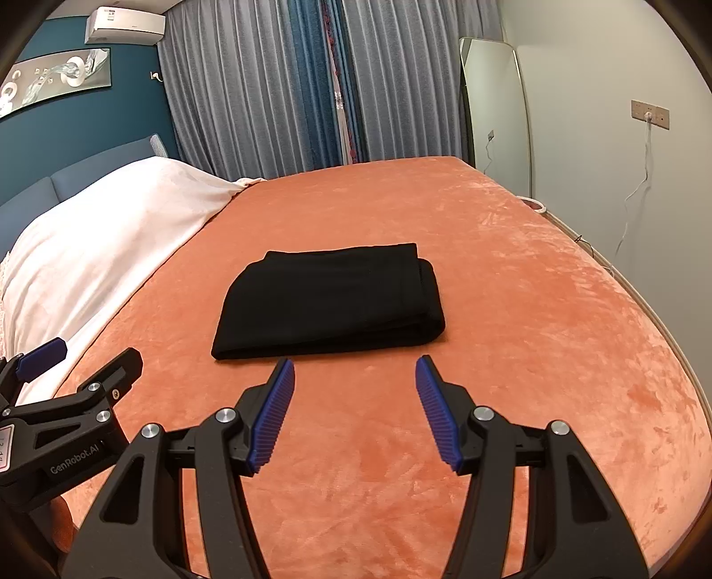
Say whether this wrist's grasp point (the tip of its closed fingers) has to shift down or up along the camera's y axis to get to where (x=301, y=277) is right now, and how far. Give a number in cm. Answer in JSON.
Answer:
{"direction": "up", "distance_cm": 6.0}

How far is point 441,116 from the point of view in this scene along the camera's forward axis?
157.8cm

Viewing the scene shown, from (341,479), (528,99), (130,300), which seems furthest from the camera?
(528,99)

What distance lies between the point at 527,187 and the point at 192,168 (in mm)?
2352

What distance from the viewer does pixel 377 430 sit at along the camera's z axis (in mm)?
239

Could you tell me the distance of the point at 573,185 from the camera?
118.5 centimetres

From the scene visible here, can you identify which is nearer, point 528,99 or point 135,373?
point 135,373

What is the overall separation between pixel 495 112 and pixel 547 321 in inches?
108.75

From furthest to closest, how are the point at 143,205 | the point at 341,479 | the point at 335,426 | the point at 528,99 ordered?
1. the point at 528,99
2. the point at 143,205
3. the point at 335,426
4. the point at 341,479

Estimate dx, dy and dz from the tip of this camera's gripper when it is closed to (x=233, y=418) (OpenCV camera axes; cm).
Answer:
(-3.8, 0.3, -5.7)

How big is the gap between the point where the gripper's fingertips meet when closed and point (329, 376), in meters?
0.187

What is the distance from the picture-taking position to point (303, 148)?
1.819 metres

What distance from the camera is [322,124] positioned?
1.696m

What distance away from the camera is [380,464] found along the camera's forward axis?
20.8 centimetres

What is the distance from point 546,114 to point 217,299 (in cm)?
211.1

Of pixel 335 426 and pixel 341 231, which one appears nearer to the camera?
pixel 335 426

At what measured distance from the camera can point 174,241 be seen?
2.633 feet

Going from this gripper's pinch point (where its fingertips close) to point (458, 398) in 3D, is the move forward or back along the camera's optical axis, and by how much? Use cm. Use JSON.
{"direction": "back", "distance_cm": 5.0}

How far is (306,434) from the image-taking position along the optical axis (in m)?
0.244

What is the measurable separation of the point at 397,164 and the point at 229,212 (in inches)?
33.13

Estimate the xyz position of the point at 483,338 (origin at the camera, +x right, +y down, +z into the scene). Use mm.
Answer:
(159, 57, 306)

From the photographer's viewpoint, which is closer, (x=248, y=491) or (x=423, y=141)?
(x=248, y=491)

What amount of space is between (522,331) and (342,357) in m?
0.232

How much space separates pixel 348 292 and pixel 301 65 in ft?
6.435

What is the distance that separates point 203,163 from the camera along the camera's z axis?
190.6cm

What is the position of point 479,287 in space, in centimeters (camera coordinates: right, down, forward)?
(19.0, -0.8, 38.6)

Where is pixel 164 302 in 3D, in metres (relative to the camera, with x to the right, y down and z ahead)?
(-0.436, 0.024, 0.517)
